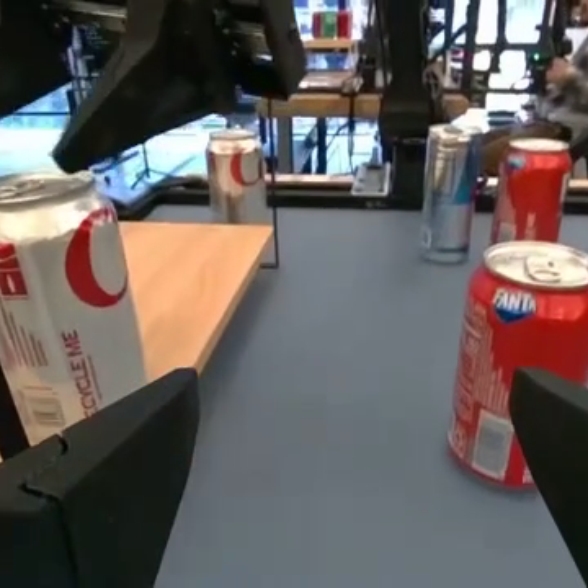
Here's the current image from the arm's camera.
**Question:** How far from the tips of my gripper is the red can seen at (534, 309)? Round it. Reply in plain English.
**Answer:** 15 centimeters away.

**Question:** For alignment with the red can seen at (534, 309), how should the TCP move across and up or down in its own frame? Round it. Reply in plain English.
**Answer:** It's 9 centimeters to the right and 3 centimeters down in the gripper's frame.

